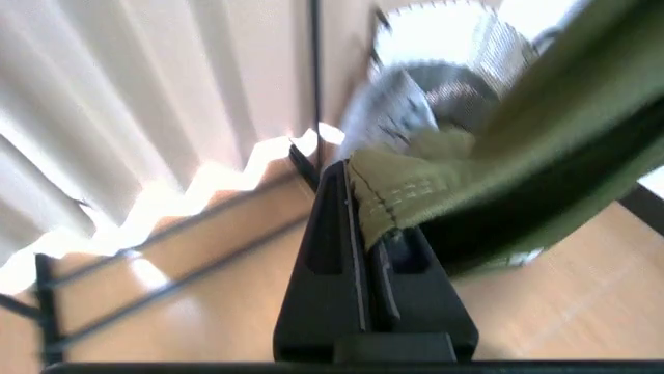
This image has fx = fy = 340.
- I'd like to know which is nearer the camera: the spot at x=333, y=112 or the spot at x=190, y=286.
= spot at x=190, y=286
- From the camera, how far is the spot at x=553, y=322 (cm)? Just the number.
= 81.5
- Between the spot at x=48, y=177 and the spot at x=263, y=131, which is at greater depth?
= spot at x=263, y=131
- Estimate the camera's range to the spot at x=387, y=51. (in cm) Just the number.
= 81.5
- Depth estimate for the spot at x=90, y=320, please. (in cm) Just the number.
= 80.9
